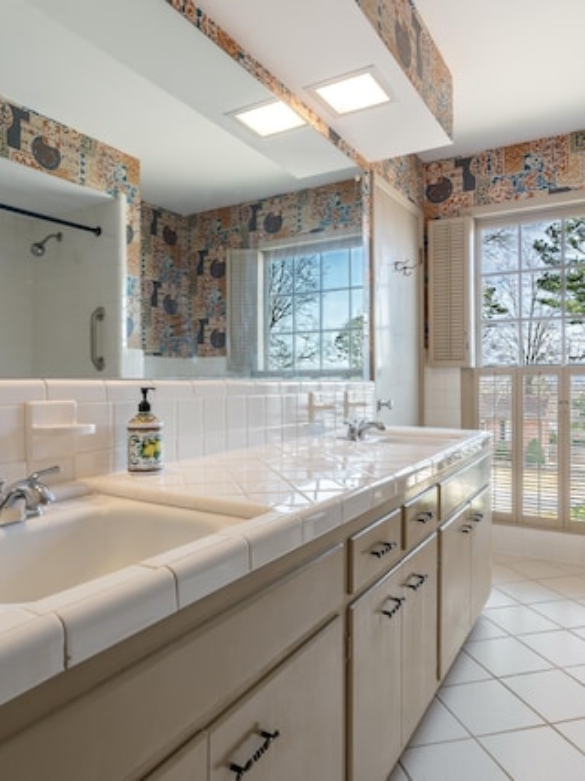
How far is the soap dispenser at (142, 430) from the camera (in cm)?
128.1
